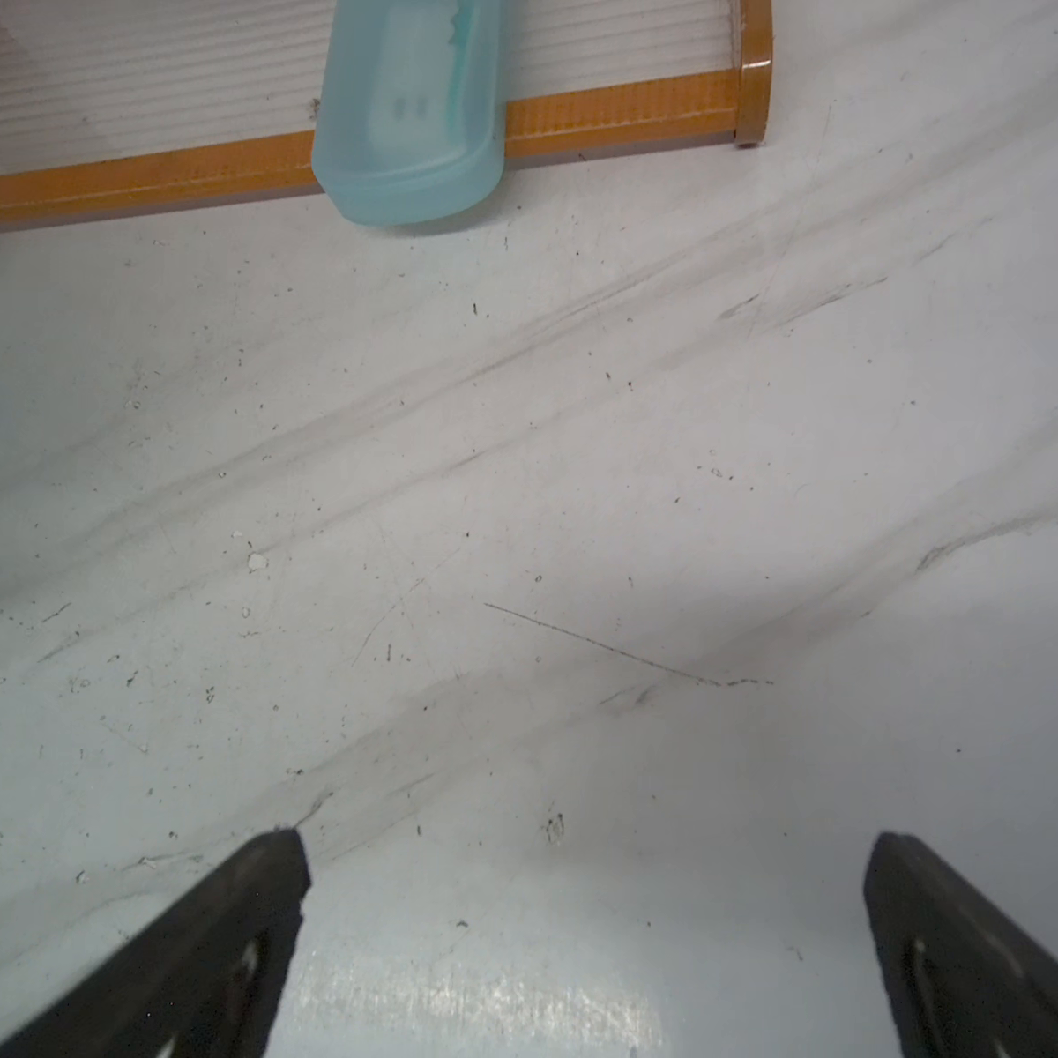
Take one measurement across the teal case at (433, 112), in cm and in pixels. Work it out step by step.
Real size ≈ 7.6 cm
Edge pixels: (318, 112), (504, 112)
Apparent size = 504 - 318 = 186 px
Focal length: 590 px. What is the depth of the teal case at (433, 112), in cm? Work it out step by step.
Depth = focal length · real size / apparent size = 590 · 7.6 / 186 = 24.1 cm
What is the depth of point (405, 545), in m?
0.219
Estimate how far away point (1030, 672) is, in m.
0.174
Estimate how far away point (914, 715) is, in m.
0.176
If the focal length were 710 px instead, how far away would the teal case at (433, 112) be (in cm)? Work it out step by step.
Depth = focal length · real size / apparent size = 710 · 7.6 / 186 = 29.0 cm
